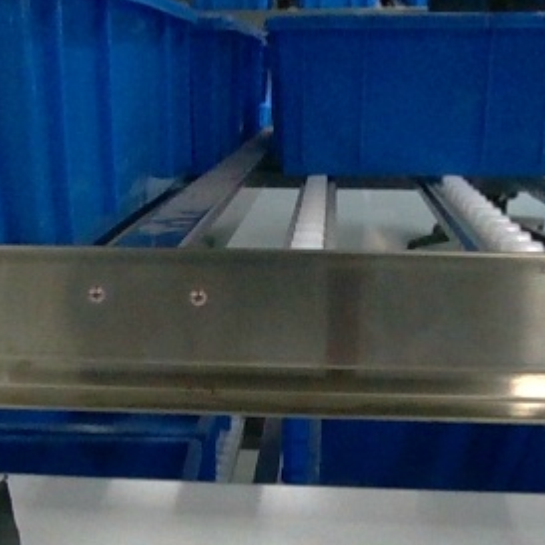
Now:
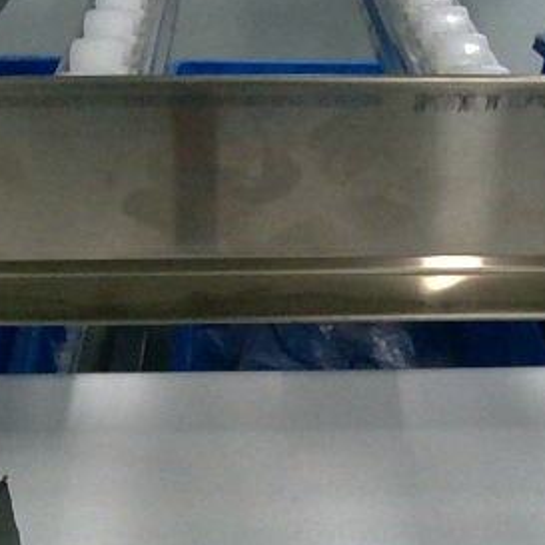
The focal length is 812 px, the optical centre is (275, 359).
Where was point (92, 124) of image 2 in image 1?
[316, 278]
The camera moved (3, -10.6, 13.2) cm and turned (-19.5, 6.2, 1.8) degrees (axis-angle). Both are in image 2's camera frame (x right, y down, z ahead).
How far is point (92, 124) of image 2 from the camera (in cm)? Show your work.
Match in image 1: (316, 278)
Lens distortion: small
With the camera's turn undone = (316, 278) rotated by (19.5, -6.2, -1.8) degrees = (219, -23)
Parallax in y = -23 − 124 = -147 px
Pixels from centre = -23 − 359 = -382 px
Depth = (focal length × move down − pixels from centre × move ahead) / parallax = (812 × (-10.6) − (-382) × 13.2) / (-147) = (-8607.2 − (-5042.4)) / (-147) = -3564.8 / (-147) = 24.3 cm
